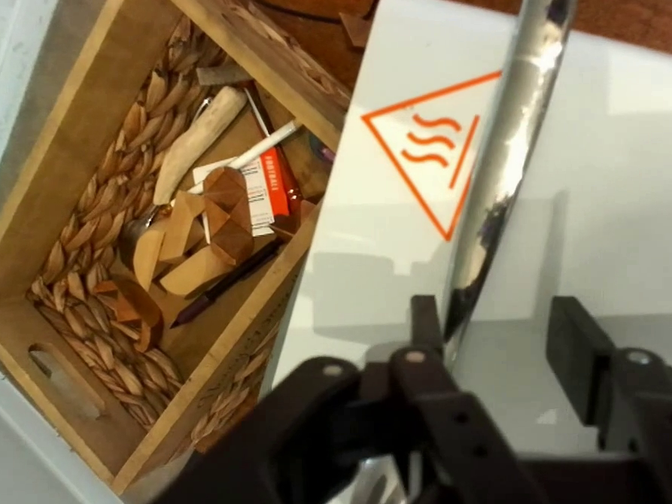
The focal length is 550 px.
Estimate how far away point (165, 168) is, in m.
0.436
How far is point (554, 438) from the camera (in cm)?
18.1
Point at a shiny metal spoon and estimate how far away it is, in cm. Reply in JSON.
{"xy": [507, 150], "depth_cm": 16.7}
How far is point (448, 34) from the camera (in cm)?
17.9
